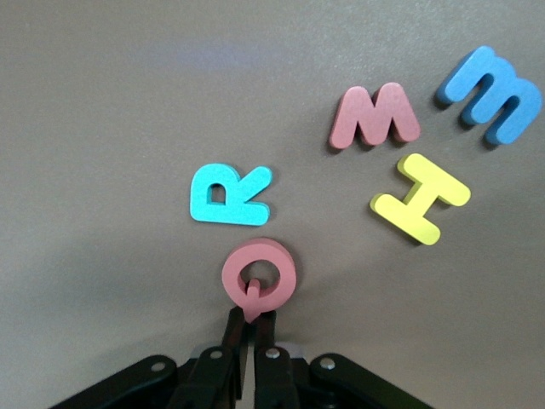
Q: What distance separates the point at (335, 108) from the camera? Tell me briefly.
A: About 14 cm from the camera.
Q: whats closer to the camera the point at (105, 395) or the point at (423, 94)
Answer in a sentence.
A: That would be the point at (105, 395).
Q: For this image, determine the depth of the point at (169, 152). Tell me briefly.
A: Around 15 cm.
